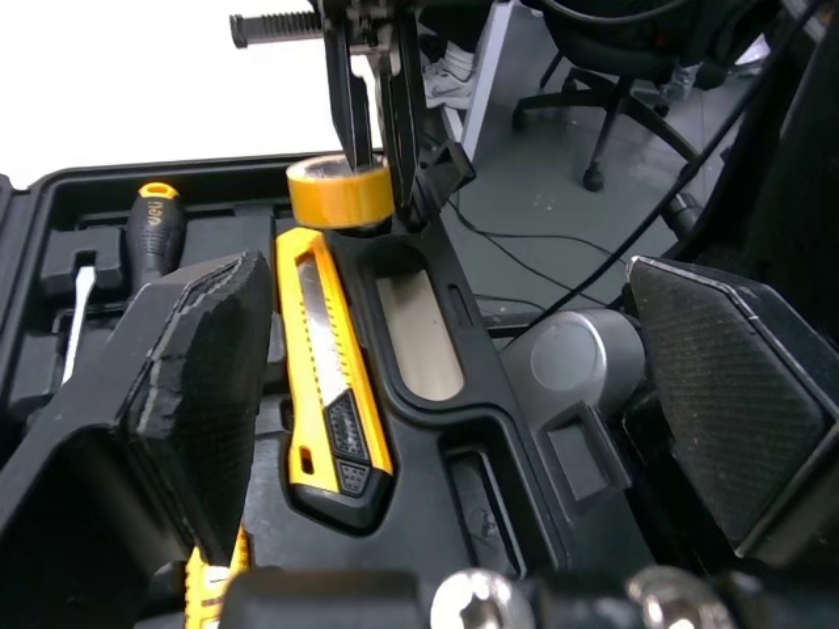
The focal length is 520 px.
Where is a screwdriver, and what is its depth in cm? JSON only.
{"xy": [155, 228], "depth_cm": 23.0}
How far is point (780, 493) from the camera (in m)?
0.063
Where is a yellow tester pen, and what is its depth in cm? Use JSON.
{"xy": [338, 457], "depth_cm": 18.4}
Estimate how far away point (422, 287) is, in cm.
24.1
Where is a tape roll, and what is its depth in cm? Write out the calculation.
Location: (333, 197)
Edge pixels: (291, 196), (390, 185)
Apparent span = √((390 − 291)² + (196 − 185)²) = 100 px
True span ≈ 4.2 cm
Depth = focal length × true span ÷ apparent span = 520 × 4.2 ÷ 100 = 21.8 cm
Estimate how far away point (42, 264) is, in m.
0.215
